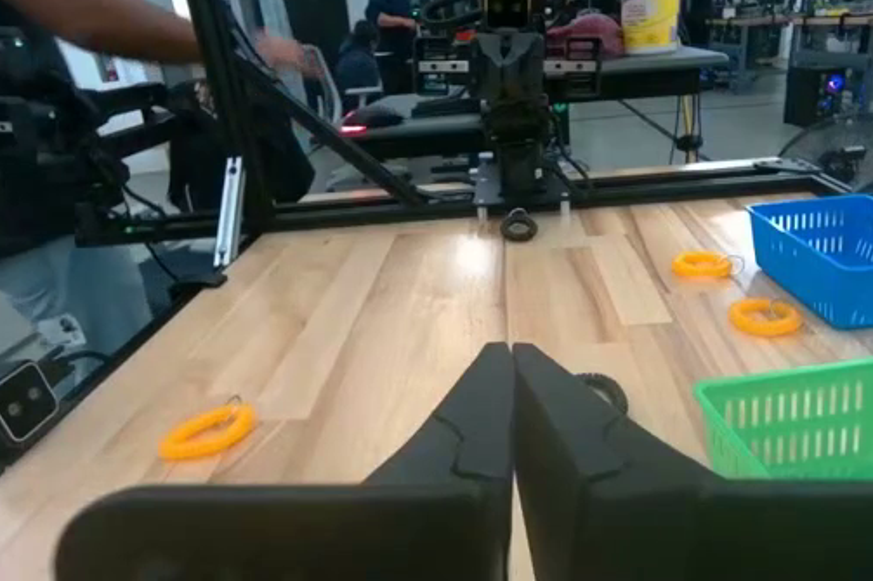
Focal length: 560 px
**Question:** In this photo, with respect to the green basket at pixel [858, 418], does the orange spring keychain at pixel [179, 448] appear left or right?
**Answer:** Left.

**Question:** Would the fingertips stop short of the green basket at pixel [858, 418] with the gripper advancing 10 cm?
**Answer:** Yes.

